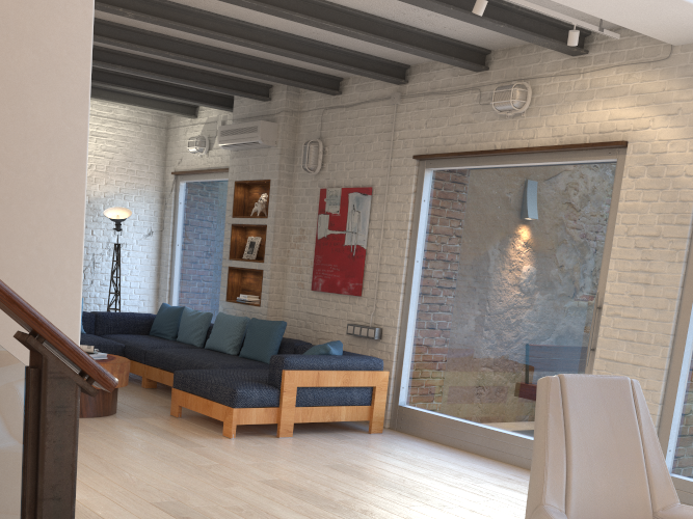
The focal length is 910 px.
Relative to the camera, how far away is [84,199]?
9.82ft

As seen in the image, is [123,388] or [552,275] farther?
[123,388]

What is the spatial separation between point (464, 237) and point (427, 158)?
0.74 meters

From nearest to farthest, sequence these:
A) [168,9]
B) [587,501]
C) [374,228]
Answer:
1. [587,501]
2. [168,9]
3. [374,228]

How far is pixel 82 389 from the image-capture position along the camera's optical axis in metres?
2.00

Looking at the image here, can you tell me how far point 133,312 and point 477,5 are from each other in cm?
611

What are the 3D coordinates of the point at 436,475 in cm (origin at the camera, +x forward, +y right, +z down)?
(612, 63, 147)

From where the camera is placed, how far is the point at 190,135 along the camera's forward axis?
10978 mm

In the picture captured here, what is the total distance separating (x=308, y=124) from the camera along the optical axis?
914 centimetres

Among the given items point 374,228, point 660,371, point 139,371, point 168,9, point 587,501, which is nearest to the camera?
point 587,501

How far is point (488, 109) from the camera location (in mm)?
7303

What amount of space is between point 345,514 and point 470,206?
331cm

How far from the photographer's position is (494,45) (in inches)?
283

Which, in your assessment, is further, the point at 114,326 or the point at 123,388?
the point at 114,326

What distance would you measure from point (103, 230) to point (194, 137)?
1596mm

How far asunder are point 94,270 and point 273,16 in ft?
16.6

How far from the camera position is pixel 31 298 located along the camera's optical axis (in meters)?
2.89

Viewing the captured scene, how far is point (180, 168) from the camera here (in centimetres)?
1113

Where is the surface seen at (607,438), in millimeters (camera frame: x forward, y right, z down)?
(3667, 1054, 719)

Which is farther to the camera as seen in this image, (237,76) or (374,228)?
(237,76)

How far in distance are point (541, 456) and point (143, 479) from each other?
2641 millimetres

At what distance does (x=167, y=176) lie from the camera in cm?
1138

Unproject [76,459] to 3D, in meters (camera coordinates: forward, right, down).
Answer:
(1.96, -0.61, 0.44)
